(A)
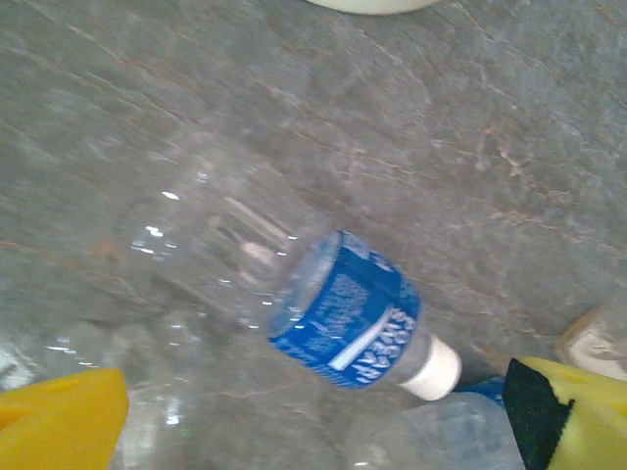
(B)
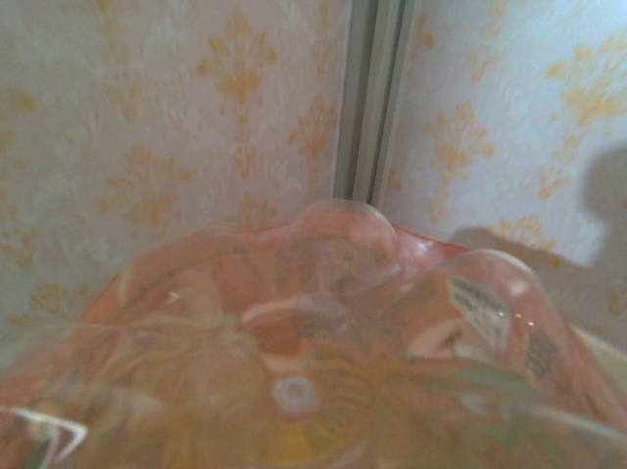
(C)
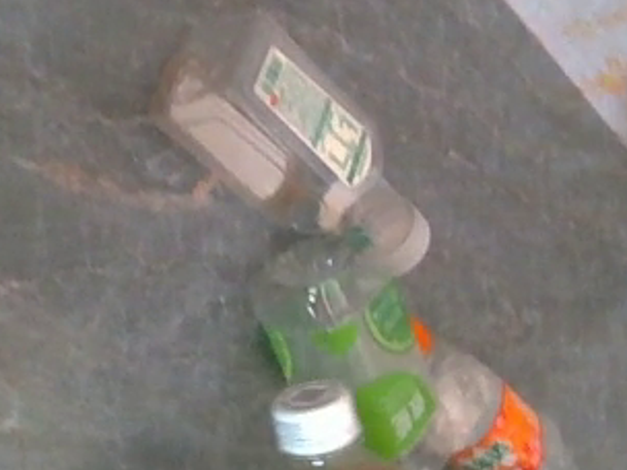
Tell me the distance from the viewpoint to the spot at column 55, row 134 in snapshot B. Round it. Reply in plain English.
I'd estimate 18 cm.
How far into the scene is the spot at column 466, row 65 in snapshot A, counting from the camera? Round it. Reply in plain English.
It's about 24 cm away.
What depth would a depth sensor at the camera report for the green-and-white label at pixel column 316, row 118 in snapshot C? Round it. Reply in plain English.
The depth is 36 cm.
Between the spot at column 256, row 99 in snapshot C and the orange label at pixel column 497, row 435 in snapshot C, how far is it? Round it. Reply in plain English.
~24 cm
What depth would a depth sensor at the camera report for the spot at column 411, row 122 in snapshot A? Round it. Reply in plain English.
23 cm.
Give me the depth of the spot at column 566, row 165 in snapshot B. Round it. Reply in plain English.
It's 25 cm away.
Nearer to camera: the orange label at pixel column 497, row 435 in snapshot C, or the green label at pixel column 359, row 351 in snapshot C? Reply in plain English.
The green label, by the look of it.
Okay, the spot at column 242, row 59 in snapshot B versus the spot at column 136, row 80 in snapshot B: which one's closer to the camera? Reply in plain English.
The spot at column 136, row 80 in snapshot B, it seems.
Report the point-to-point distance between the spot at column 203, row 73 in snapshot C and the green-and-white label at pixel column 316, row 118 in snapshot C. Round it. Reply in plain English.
That's roughly 5 cm.
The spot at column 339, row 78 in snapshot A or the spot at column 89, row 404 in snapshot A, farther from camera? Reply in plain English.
Looks like the spot at column 339, row 78 in snapshot A.
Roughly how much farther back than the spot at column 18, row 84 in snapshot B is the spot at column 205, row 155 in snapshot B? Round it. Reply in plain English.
It's 9 cm farther away.
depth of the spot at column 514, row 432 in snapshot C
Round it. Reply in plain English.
47 cm.
